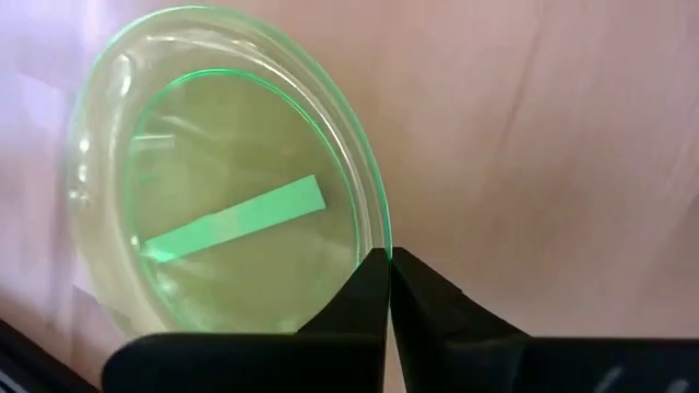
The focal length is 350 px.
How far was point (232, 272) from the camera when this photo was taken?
142mm

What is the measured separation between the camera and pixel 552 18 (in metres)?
0.092

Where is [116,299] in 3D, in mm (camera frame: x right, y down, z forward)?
(-119, 50, 177)

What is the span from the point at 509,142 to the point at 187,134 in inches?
4.61

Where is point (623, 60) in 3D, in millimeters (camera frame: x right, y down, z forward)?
(68, -35, 88)

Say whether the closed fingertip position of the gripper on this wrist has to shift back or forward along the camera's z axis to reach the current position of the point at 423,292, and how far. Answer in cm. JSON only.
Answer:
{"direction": "back", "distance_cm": 3.5}

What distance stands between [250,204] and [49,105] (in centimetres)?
12.2

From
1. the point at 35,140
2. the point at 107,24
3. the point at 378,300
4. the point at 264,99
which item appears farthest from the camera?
the point at 35,140

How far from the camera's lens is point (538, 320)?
108mm

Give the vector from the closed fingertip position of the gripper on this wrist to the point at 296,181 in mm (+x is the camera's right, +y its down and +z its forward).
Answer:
(-30, -26, 15)

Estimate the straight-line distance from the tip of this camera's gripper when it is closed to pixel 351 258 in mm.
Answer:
17

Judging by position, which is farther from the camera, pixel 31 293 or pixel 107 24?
pixel 31 293

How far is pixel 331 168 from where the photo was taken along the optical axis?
4.72 inches

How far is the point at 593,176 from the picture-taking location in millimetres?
96

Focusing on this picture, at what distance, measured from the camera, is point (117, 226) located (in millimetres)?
165

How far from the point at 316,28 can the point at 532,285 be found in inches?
4.16

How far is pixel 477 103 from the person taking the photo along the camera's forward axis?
102mm

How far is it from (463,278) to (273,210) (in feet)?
0.230

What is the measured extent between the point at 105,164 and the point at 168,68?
0.191 feet

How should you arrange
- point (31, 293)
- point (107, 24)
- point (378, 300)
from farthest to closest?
point (31, 293) > point (107, 24) > point (378, 300)

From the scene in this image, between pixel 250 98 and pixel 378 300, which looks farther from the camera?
pixel 250 98

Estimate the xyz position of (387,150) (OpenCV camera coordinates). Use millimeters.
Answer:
(11, -16, 114)

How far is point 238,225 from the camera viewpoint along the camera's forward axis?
137 mm

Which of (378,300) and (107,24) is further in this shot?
(107,24)

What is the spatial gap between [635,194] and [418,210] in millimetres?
58

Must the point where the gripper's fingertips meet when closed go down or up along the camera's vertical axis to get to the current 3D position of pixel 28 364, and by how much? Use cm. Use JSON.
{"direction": "down", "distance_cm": 7.6}

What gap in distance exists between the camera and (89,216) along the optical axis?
0.566ft
